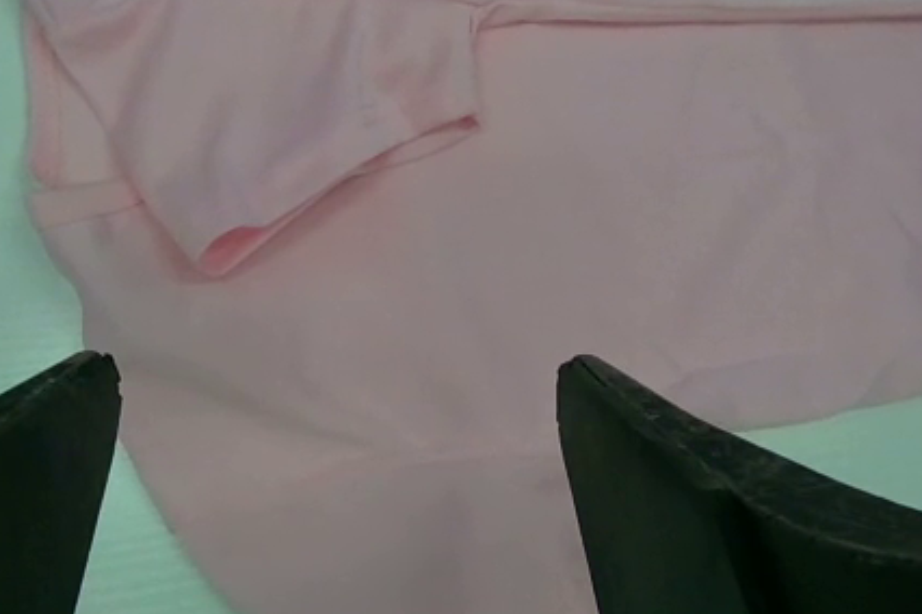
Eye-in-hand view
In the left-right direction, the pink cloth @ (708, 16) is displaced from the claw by 15.2 centimetres right.
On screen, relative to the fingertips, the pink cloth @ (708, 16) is higher.
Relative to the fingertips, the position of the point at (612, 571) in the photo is lower.
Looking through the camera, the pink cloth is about 36.2 centimetres away.
